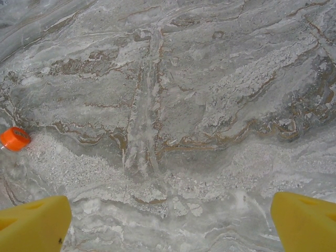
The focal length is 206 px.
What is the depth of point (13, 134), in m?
0.267
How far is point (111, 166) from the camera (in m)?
0.250
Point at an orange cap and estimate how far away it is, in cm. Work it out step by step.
Position in the image: (15, 138)
Opposite edges: (8, 129), (21, 149)
Size in the image = √((21 − 8)² + (149 − 129)²) = 24 px
Physical size ≈ 3.1 cm
Distance from the camera = focal length × physical size / size in the image = 206 × 3.1 / 24 = 26.6 cm
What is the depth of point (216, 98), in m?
0.234
